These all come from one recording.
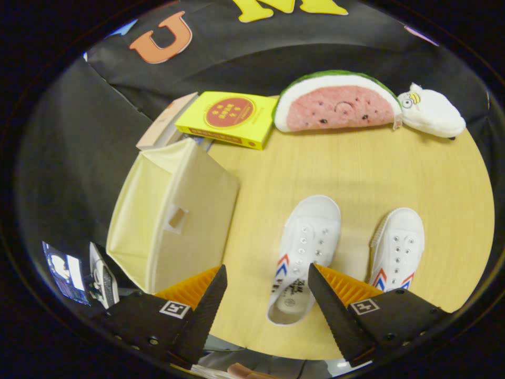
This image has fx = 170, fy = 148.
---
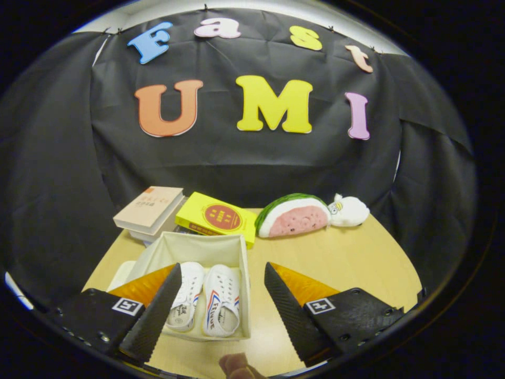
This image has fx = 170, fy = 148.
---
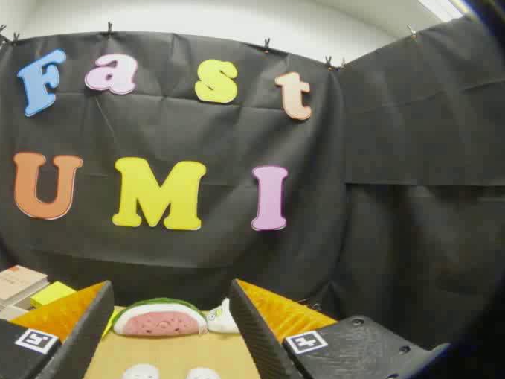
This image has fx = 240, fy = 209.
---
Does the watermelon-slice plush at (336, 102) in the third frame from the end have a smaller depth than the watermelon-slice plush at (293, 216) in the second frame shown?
Yes
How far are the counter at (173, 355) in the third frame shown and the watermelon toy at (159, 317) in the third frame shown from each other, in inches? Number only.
5.8
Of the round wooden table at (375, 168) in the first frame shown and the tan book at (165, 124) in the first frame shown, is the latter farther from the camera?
Yes
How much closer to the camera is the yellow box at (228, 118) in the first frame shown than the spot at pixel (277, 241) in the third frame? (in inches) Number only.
25.0
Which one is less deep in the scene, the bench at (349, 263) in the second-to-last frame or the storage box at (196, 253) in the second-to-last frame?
storage box
